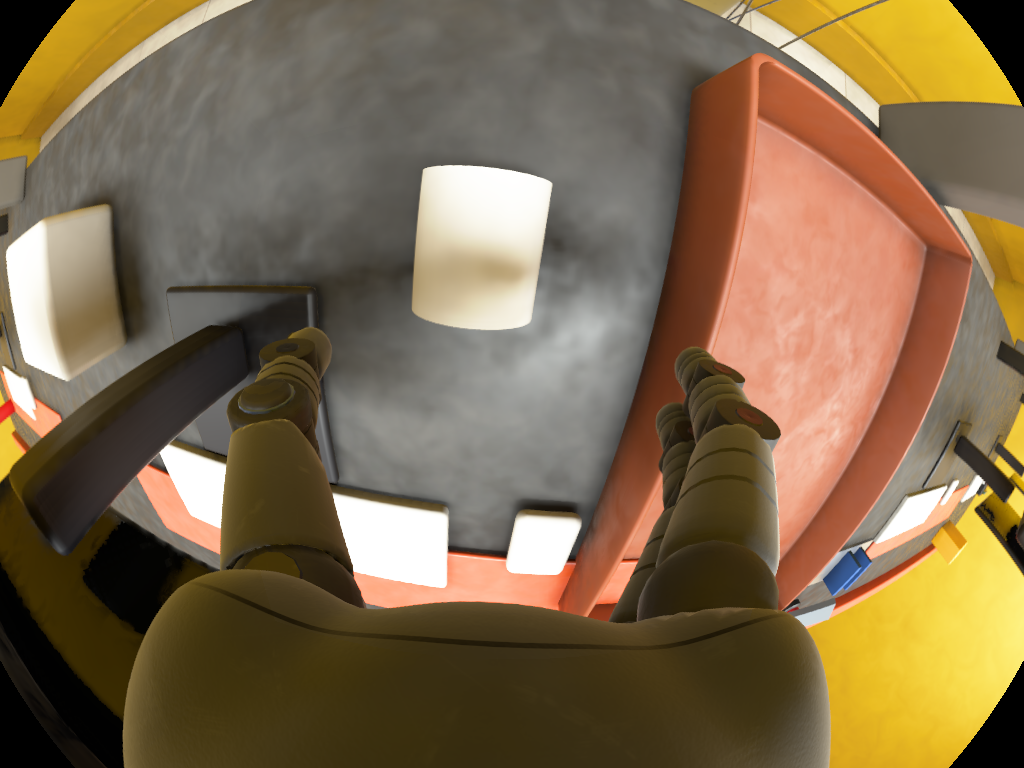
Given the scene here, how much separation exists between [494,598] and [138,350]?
68.9 cm

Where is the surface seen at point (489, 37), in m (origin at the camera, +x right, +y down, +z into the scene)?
(-0.019, -0.289, 0.190)

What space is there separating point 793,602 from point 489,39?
52.61 inches

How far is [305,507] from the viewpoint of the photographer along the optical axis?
5.8cm

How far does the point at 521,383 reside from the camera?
33.5cm

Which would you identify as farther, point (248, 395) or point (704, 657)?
point (248, 395)

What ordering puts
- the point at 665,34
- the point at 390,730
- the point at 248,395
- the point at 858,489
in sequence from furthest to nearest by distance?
the point at 858,489 > the point at 665,34 > the point at 248,395 > the point at 390,730

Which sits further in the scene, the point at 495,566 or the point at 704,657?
the point at 495,566

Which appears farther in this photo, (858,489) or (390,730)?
(858,489)

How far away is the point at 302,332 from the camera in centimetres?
13.5

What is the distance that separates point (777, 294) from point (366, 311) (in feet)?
1.348

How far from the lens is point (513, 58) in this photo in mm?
201

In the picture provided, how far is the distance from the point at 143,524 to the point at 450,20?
1.267 metres

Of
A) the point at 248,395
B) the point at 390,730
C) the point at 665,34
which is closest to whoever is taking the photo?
the point at 390,730

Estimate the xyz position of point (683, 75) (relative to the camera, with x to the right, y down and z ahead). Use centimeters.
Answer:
(15.2, -27.4, 19.8)

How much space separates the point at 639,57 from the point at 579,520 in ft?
1.583

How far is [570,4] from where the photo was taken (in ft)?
0.561

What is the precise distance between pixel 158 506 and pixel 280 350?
2.674ft

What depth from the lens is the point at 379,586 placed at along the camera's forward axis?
48.7 cm

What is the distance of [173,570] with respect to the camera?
12.7 cm

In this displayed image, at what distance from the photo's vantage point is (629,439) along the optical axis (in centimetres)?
33.3

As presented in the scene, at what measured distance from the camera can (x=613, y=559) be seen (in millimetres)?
320

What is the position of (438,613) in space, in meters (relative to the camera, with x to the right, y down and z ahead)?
(-0.008, 0.025, 0.032)
